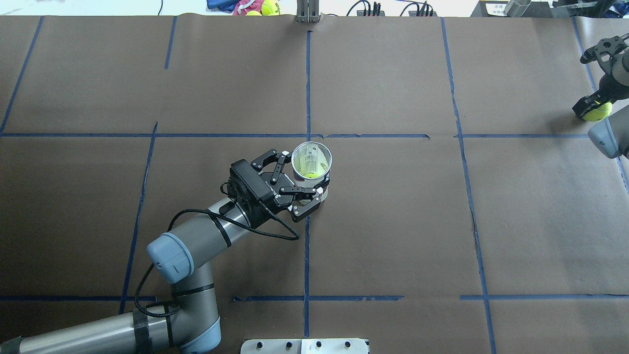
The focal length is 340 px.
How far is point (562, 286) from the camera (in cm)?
76.9
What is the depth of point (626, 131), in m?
0.644
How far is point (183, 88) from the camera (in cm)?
94.2
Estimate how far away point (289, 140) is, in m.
0.890
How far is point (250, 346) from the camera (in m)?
0.709
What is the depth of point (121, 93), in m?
0.935
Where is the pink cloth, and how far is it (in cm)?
(243, 7), 115.8 cm
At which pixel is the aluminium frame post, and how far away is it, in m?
(307, 11), 0.992 m
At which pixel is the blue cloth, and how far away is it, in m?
(224, 6), 1.177 m
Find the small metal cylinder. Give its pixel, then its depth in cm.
(515, 8), 107.2 cm
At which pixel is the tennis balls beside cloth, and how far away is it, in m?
(269, 7), 1.113 m
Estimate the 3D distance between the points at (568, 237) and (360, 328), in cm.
53.6
